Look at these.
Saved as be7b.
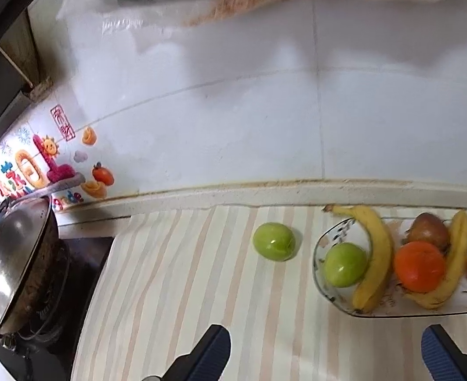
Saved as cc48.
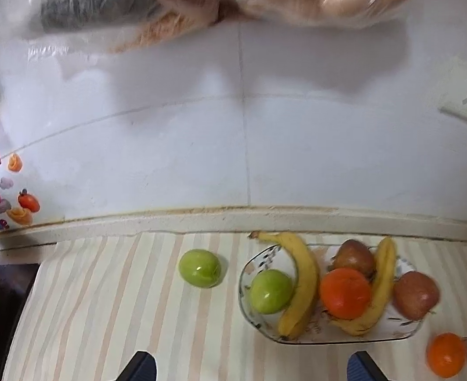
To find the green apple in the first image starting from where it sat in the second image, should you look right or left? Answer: Right.
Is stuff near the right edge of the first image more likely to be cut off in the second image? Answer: No.
